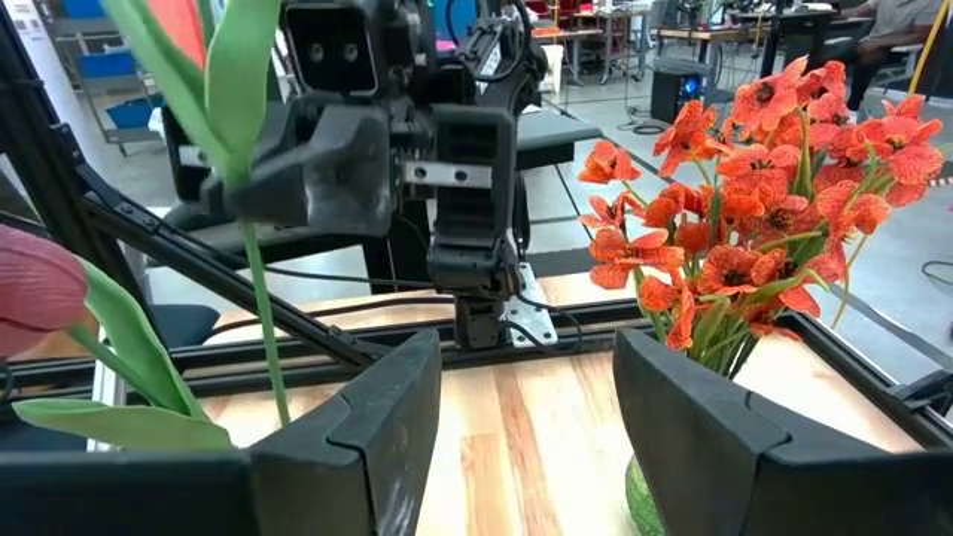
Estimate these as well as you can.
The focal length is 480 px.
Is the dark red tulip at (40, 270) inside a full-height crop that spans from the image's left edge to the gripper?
yes
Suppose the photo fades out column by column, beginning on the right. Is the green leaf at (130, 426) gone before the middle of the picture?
no
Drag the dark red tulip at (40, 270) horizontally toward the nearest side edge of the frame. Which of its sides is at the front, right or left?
left
